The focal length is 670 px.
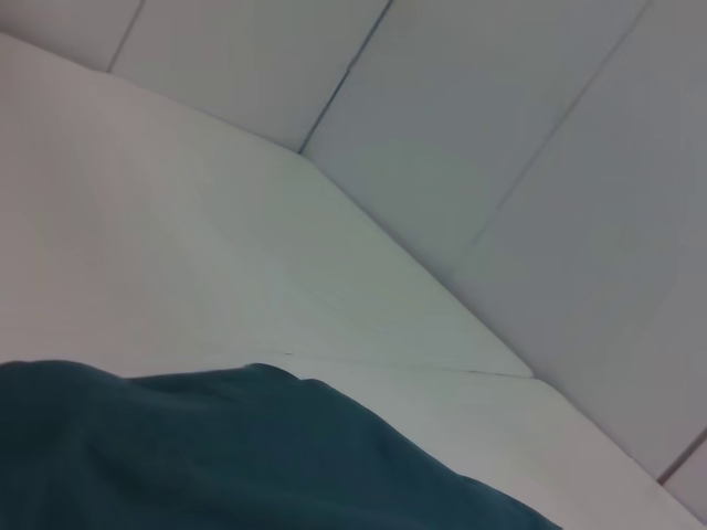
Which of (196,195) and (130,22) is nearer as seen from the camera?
(196,195)

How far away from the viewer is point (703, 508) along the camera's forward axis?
74.5 cm

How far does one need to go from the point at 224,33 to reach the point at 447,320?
0.527 metres

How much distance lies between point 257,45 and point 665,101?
575 millimetres

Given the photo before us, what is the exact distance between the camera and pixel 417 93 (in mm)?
1076

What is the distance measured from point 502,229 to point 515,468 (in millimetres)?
442

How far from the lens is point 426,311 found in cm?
82.9

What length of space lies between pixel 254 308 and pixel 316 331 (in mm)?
63

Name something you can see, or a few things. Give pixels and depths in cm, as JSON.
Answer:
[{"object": "paneled wall", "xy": [530, 166], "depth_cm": 93.4}]

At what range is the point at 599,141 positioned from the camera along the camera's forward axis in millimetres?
874

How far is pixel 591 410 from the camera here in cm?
83.7

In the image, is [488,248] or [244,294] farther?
[488,248]

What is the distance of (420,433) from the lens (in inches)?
20.87

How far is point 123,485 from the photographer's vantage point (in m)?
0.304

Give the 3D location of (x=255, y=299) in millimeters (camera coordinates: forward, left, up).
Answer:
(566, 76, -25)

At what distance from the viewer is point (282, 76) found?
1.088 meters

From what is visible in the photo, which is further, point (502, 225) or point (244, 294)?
point (502, 225)

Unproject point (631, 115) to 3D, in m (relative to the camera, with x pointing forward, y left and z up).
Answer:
(0.853, -0.357, 0.194)
